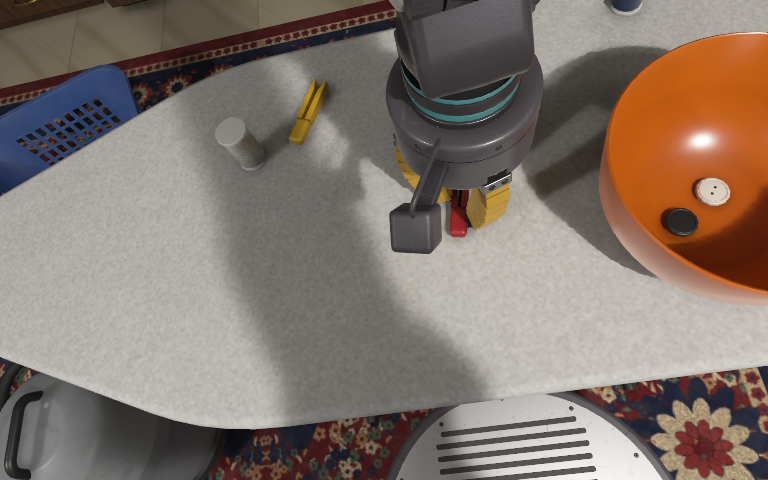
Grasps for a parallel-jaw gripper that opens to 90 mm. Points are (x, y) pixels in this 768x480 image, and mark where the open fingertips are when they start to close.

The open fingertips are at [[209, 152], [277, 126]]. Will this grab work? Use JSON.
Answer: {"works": true}

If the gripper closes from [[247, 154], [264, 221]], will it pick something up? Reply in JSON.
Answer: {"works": false, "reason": "finger_hits_object"}

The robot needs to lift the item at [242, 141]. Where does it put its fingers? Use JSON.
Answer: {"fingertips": [[224, 166], [266, 132]]}

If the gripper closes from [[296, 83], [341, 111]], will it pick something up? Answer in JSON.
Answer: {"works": true}

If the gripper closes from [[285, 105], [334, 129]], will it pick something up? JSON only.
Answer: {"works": true}

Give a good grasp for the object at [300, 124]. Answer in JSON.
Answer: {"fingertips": [[293, 111], [326, 118]]}

